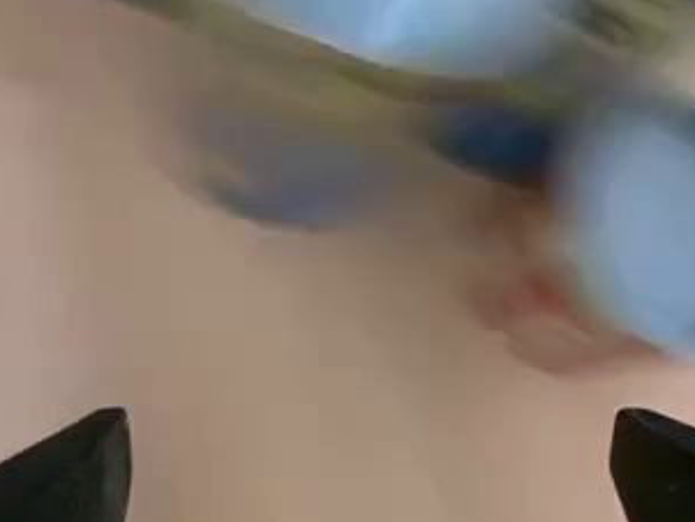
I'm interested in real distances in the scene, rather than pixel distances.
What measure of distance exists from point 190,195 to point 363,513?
0.119m

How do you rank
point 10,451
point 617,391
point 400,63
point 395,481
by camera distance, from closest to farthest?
1. point 400,63
2. point 10,451
3. point 395,481
4. point 617,391

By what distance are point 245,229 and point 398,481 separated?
0.097m

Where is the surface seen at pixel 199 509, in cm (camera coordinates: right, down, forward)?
(-4.6, 7.8, 22.8)

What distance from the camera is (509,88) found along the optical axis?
0.586ft

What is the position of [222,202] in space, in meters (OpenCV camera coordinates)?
(-0.042, -0.019, 0.250)

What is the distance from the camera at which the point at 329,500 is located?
0.766 ft

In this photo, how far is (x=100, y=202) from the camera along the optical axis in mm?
242

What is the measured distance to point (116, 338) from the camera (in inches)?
9.21

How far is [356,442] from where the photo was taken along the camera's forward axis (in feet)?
0.789

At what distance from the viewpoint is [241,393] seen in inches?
9.30

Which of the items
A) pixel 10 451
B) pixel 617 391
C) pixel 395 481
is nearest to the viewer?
pixel 10 451

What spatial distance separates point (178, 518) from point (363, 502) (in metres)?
0.059

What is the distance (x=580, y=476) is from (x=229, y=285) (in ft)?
0.457

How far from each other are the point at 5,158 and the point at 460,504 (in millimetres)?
187

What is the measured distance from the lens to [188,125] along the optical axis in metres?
0.254

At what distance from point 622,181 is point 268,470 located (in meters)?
0.134

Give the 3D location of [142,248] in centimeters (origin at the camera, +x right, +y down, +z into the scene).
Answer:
(-6.7, -0.4, 24.1)

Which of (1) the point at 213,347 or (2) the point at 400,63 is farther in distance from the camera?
(1) the point at 213,347

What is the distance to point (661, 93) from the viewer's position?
18.0 cm

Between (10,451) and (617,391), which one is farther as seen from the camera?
(617,391)

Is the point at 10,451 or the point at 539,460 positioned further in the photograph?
the point at 539,460

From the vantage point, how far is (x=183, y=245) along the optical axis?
0.802 ft
